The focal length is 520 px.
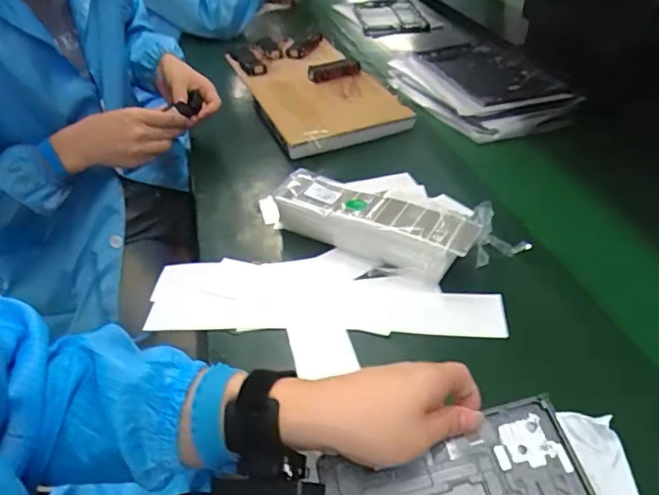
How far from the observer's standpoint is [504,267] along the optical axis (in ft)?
1.936

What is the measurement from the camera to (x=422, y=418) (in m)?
0.329

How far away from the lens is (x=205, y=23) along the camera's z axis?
1.270m

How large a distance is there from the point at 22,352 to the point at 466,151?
2.186 feet

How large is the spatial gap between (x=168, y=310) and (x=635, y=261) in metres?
0.579

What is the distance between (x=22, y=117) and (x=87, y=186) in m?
0.166

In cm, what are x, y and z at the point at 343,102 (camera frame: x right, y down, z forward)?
(2.5, -25.2, 91.1)

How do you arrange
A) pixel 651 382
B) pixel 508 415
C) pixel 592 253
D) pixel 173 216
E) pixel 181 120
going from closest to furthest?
1. pixel 508 415
2. pixel 651 382
3. pixel 592 253
4. pixel 181 120
5. pixel 173 216

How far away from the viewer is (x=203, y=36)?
126.5 cm

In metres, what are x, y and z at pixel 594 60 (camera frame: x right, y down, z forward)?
(0.444, -0.313, 0.876)

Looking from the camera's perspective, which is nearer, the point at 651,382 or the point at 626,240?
the point at 651,382

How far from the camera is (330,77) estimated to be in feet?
3.181

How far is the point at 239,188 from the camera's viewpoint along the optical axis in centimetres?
77.0

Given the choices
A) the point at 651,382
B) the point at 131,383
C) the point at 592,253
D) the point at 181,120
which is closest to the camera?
the point at 131,383

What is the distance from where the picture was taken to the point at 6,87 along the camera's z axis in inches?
26.99

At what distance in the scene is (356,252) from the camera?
613 mm

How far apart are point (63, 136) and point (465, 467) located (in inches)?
25.43

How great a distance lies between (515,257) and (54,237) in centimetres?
70.9

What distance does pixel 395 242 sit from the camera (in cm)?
57.2

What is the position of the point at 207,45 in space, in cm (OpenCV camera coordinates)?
(-29.2, -48.6, 125.6)

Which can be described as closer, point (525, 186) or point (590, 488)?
point (590, 488)

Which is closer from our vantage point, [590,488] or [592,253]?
[590,488]

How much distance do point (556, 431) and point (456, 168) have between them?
1.602 feet
